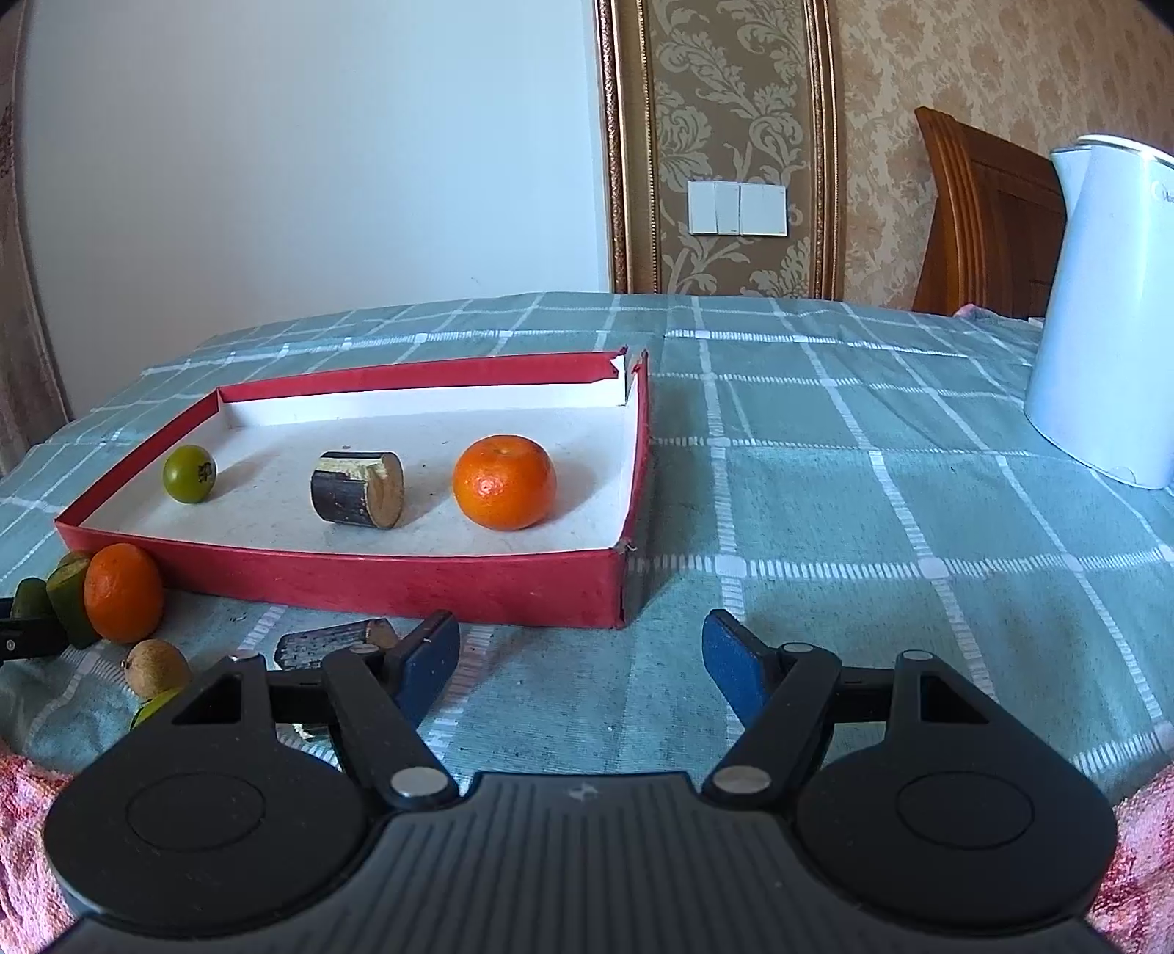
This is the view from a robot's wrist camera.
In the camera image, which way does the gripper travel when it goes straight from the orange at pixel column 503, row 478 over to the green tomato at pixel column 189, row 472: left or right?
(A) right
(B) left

B

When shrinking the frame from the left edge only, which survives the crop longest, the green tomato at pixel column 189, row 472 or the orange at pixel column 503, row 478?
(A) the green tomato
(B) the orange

B

